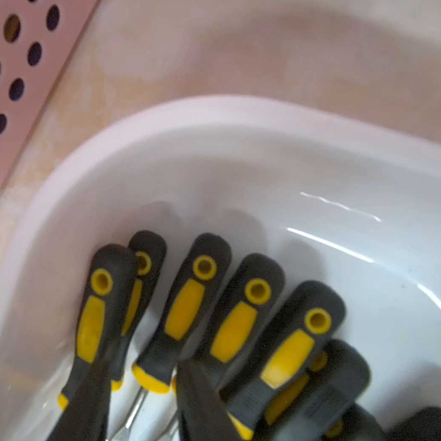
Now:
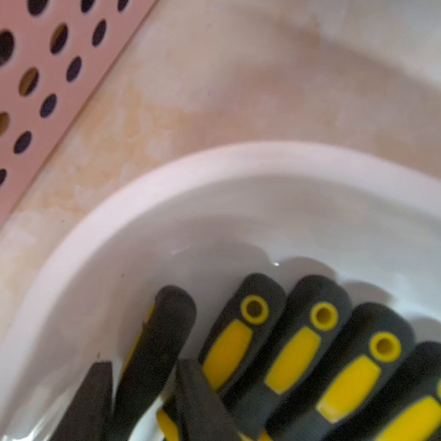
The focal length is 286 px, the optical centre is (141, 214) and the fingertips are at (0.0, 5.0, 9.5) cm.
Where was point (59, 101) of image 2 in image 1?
[27, 85]
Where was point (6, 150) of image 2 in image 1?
out of view
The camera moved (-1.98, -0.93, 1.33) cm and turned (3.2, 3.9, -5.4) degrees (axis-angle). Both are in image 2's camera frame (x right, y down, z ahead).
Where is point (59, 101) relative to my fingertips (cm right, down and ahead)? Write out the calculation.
Match in image 1: (27, 85)
Lens distortion: small
Corrected for the turn = (27, 85) rotated by (-3.2, -3.9, 5.4) degrees = (19, 89)
Disparity in x = 19 − 59 = -40 px
Pixels from centre = 19 − 141 = -122 px
Depth = (focal length × move right − pixels from centre × move ahead) / disparity = (286 × (-1.98) − (-122) × 1.33) / (-40) = (-566.28 − (-162.26)) / (-40) = -404.02 / (-40) = 10.1 cm
Right of the camera ≈ -2.9 cm
Down from the camera ≈ -3.7 cm
From the fingertips = (right, down, depth) − fingertips = (-2.9, -3.7, 10.1) − (0.0, 5.0, 9.5) = (-2.9, -8.7, 0.6) cm
Would the fingertips close on that exact spot? no
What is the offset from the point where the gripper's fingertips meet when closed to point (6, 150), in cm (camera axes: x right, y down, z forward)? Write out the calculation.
Match in image 1: out of view, so can't triangulate
Depth ≈ 8.9 cm
Right of the camera = (x − centre x) × depth / focal length = (6 − 141) × 8.9 / 286 = -4.2 cm
Down from the camera = (y − centre y) × depth / focal length = (150 − 214) × 8.9 / 286 = -2.0 cm
From the fingertips = (right, down, depth) − fingertips = (-4.2, -2.0, 8.9) − (0.0, 5.0, 9.5) = (-4.2, -7.0, -0.6) cm
Would the fingertips close on that exact spot? no
